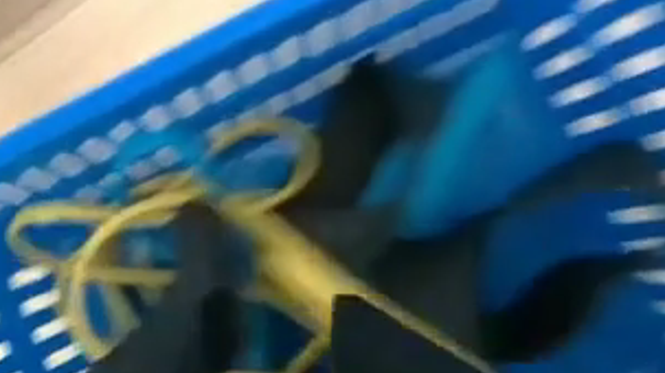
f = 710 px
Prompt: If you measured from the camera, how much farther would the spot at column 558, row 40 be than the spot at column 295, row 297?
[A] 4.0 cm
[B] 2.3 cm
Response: [B] 2.3 cm

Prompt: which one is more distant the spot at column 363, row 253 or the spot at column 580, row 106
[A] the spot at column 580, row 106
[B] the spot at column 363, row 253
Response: [A] the spot at column 580, row 106

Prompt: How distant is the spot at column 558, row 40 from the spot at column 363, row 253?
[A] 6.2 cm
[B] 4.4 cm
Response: [A] 6.2 cm

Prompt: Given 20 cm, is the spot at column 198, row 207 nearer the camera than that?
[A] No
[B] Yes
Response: [B] Yes

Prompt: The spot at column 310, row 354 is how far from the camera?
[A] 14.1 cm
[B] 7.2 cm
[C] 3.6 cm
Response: [A] 14.1 cm

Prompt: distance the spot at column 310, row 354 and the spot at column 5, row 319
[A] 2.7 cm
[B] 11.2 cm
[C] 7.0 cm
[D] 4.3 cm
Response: [C] 7.0 cm

